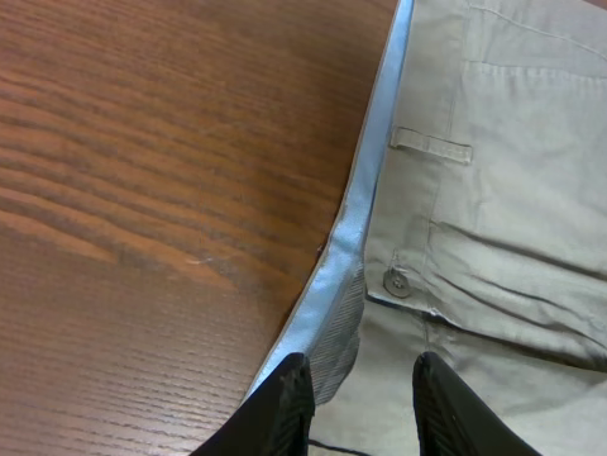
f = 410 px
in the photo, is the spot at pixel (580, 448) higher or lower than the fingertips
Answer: Lower
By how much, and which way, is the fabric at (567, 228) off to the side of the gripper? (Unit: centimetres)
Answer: Right by 13.2 cm
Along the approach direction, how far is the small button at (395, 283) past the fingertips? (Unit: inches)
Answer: 4.8 in
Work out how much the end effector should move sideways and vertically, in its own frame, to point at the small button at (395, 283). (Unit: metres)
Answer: Right by 0.018 m, then down by 0.057 m
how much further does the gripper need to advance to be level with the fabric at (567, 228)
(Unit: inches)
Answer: 6.6 in
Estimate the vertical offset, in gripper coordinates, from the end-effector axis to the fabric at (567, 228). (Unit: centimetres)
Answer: Down by 4.4 cm
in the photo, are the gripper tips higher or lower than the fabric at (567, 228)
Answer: Lower
